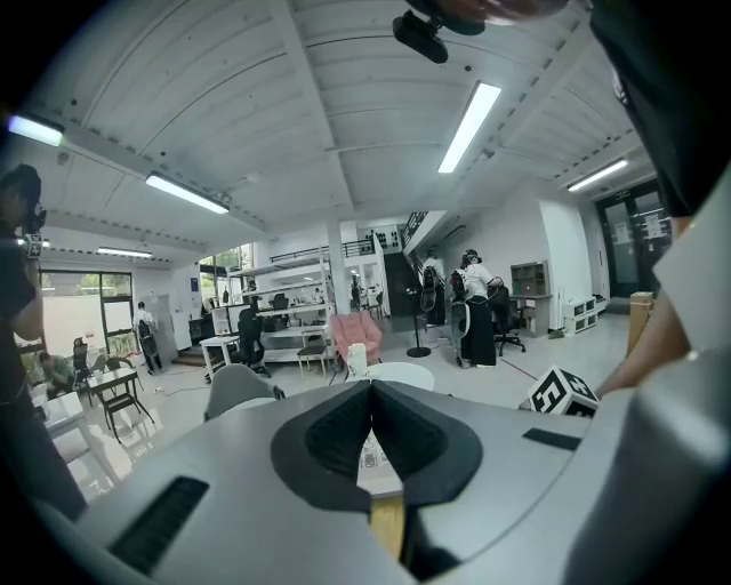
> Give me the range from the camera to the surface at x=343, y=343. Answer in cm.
I'd estimate 245.6 cm.
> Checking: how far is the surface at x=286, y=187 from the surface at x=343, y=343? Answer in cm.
My estimate is 250.4 cm.
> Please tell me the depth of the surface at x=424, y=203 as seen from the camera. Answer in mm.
Depth: 3098 mm.
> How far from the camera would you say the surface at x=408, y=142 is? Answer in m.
1.648 m.
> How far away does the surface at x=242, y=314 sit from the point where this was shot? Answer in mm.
The depth is 2193 mm.
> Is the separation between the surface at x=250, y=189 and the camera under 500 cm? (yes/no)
Yes
